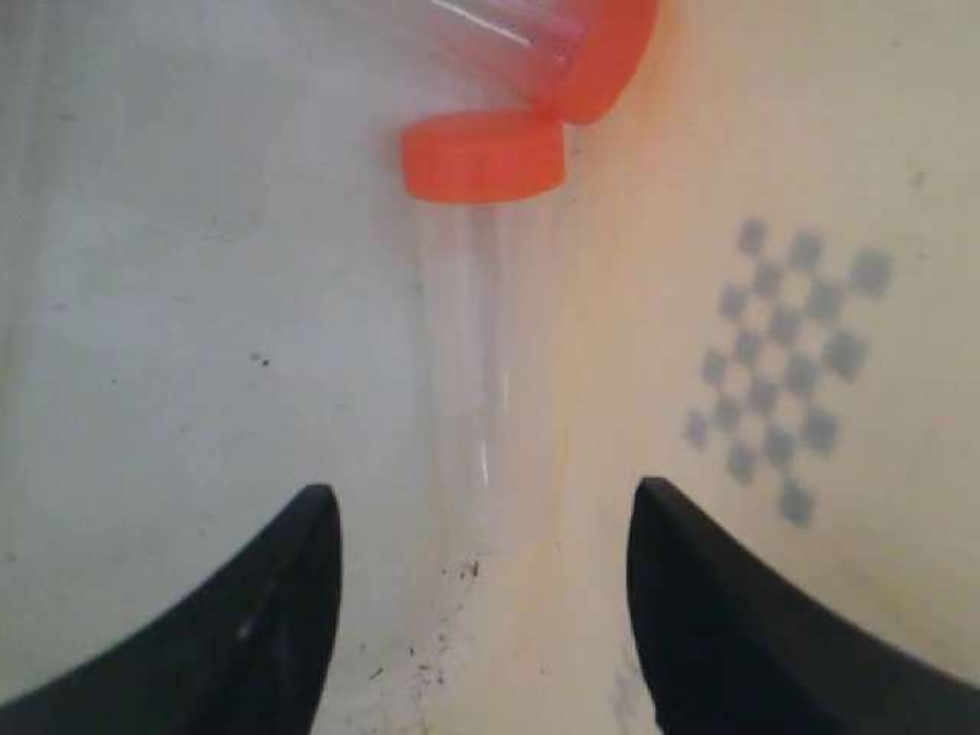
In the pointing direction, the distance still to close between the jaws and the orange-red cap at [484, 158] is 6.7 centimetres.
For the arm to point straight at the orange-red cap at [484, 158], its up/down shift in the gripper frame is 5.1 centimetres up.
